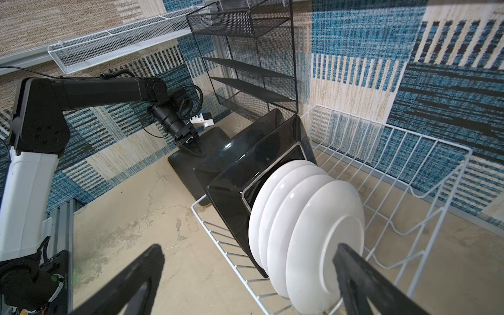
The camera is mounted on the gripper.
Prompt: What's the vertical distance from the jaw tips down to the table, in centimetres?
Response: 30.7 cm

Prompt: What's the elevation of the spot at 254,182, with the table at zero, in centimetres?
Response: 19.2 cm

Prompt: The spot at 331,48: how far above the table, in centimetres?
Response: 26.0 cm

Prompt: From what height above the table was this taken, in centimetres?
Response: 40.6 cm

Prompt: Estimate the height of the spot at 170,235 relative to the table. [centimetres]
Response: 0.0 cm

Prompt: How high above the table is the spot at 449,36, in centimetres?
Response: 28.7 cm

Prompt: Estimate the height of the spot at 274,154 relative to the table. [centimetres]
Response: 20.0 cm

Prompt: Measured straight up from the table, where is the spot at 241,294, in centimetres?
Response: 0.0 cm

